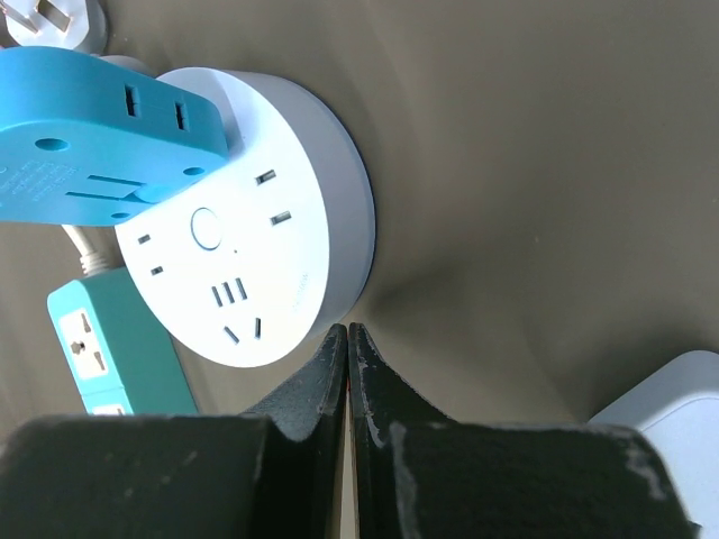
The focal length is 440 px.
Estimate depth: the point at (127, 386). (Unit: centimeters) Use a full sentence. Measured from the camera, the point at (127, 386) is 20.7 cm away.
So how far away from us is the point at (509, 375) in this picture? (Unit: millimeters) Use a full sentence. The z-distance from the camera to the point at (509, 375) is 134 mm.
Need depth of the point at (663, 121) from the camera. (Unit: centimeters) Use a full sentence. Measured from the camera, the point at (663, 121) is 10.0 cm away.
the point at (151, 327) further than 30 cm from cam No
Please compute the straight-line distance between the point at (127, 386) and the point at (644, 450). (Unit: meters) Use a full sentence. Measured point to point, the point at (127, 386) and the point at (644, 450) are 0.222 m apart.
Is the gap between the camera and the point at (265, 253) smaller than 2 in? No
